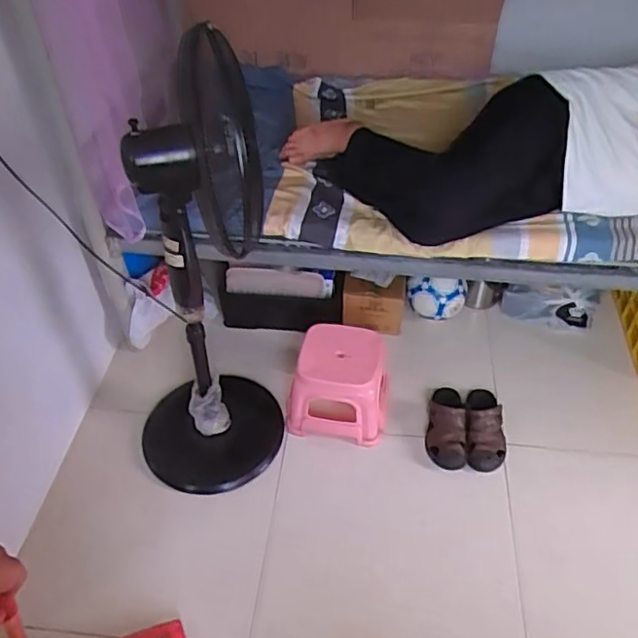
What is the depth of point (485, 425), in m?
1.592
